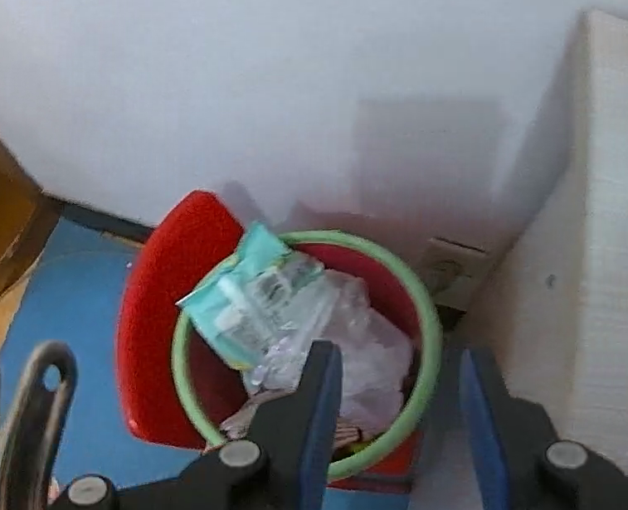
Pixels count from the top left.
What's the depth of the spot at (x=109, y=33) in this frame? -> Around 47 centimetres.
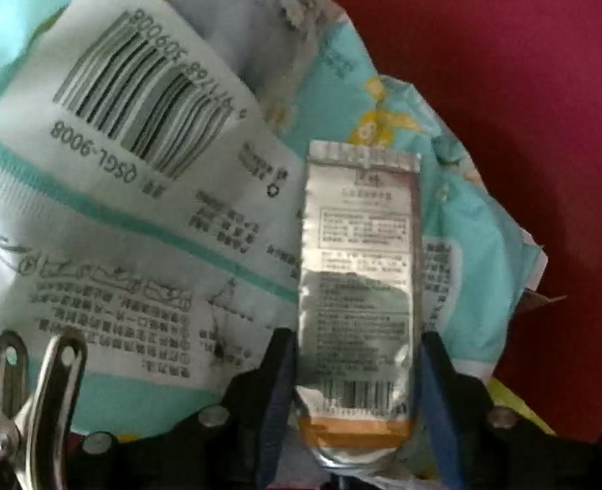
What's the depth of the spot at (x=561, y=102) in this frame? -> Around 11 centimetres.
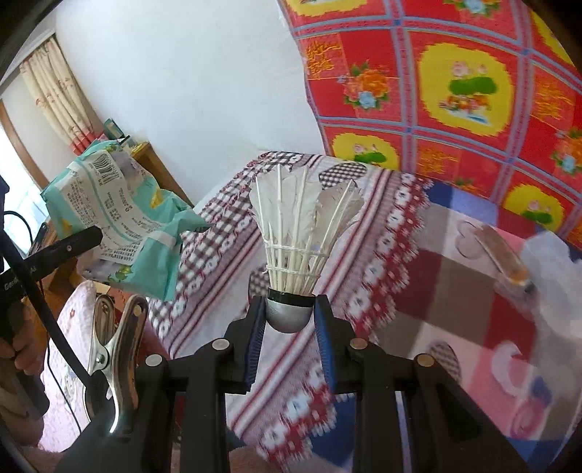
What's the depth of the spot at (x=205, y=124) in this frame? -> Around 52 centimetres.
